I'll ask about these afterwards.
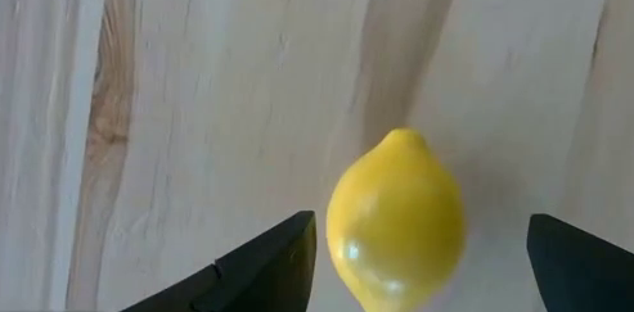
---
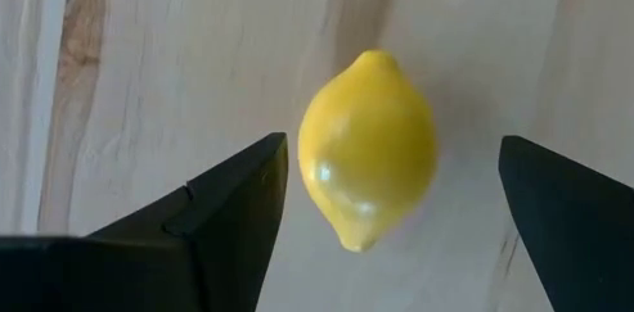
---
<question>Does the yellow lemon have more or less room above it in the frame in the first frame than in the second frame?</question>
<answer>more</answer>
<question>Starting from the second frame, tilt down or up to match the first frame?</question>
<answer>up</answer>
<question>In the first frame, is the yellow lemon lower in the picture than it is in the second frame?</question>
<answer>yes</answer>
